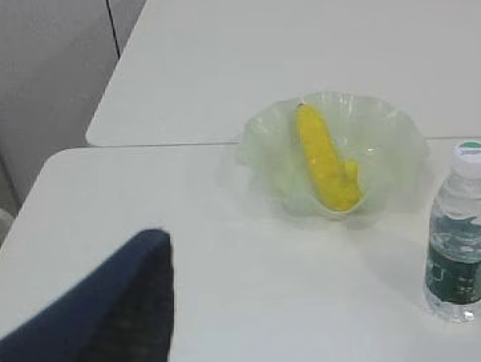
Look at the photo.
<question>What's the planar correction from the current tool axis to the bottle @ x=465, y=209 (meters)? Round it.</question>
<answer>The in-plane displacement from the gripper axis to the bottle @ x=465, y=209 amounts to 0.11 meters to the right and 0.21 meters down.</answer>
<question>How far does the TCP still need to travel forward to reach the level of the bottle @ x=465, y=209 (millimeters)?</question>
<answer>I'd say 378 millimeters.</answer>
